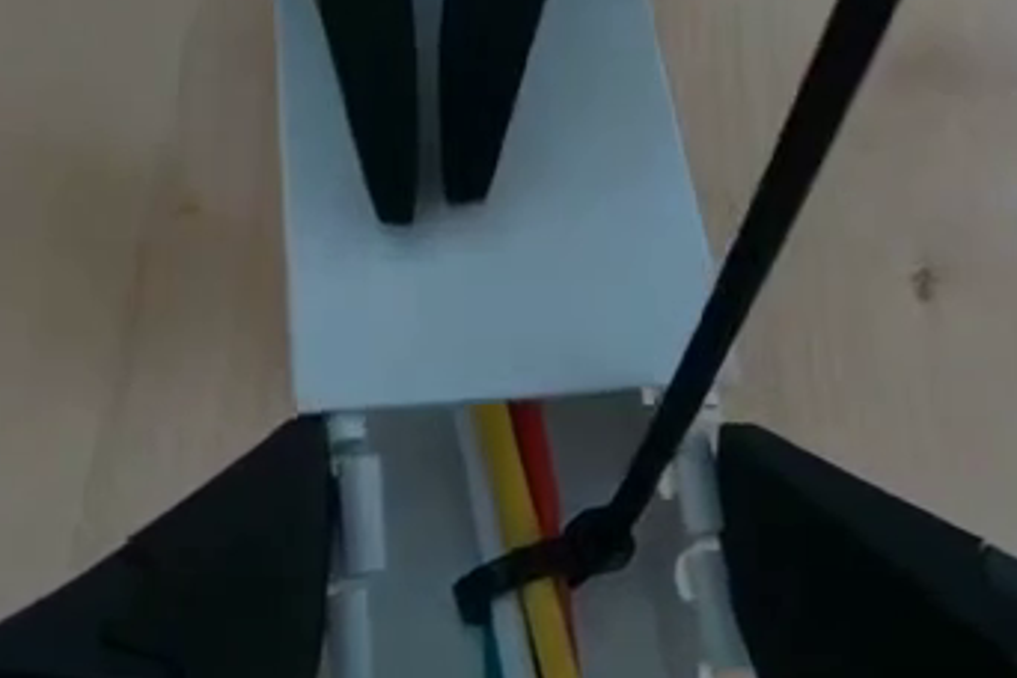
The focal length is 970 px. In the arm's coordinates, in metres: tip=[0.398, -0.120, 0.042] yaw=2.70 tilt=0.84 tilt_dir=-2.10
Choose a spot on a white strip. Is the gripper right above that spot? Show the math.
White strip: at (507, 611)
Going straight down, the gripper lands at: (493, 505)
Error right in the picture: about 0.002 m
Error up in the picture: about -0.012 m
Picture right, in the arm's axes = (cos(yaw), sin(yaw)) = (cos(2.70), sin(2.70)) = (-0.904, 0.427)
Picture up, in the arm's axes = (-sin(yaw), cos(yaw)) = (-0.427, -0.904)
Move = error right * picture right + error up * picture up = 0.002 * (-0.904, 0.427) + (-0.012) * (-0.427, -0.904) = (0.003, 0.012) m
Goal = tip + move = (0.398, -0.120) + (0.003, 0.012) = (0.401, -0.108) m
Distance to move = sqrt(0.003^2 + 0.012^2) = 0.012 m
Lined up (within 0.02 m)? 0.012 < 0.02, so yes
